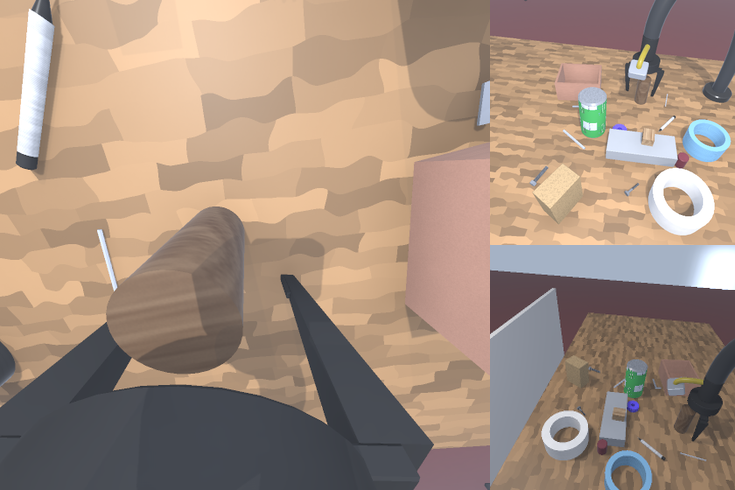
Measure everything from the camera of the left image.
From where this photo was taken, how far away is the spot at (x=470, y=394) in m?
Estimated at 0.196 m.
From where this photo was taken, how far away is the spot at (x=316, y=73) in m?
Estimated at 0.098 m.
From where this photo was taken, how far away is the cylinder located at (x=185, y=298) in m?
Estimated at 0.049 m.
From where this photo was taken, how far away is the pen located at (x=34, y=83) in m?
Estimated at 0.094 m.
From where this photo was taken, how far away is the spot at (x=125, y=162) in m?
Estimated at 0.114 m.
